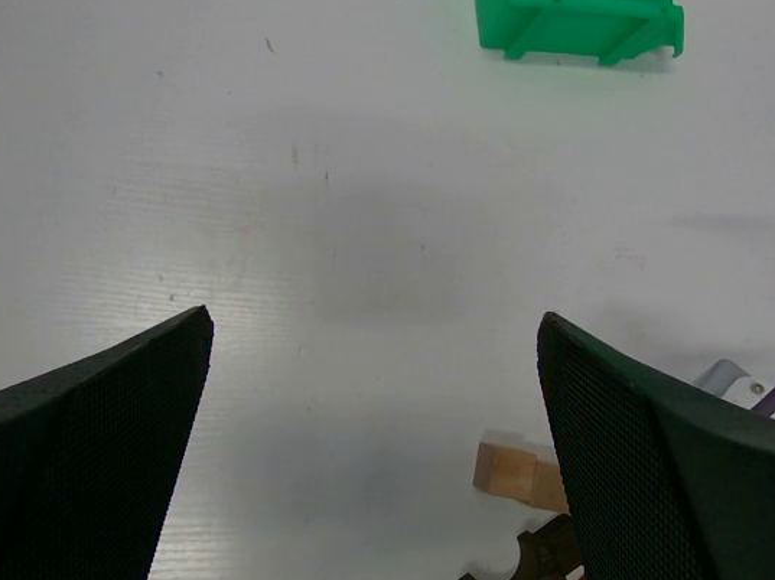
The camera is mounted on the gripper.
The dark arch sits 14 inches from the camera.
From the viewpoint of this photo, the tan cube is 14 inches away.
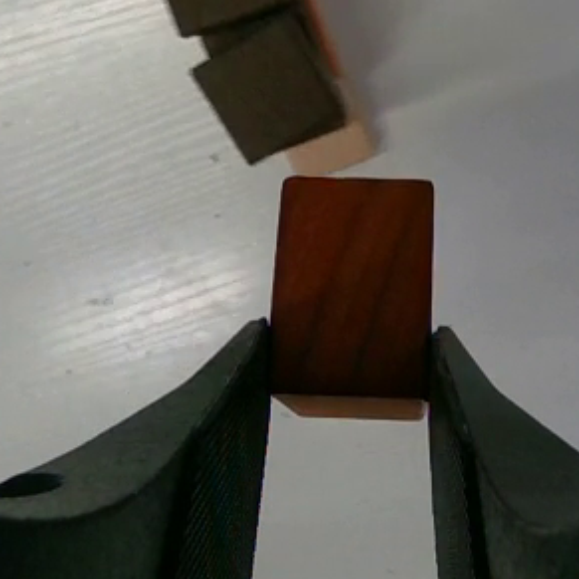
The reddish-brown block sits 6 inches from the camera.
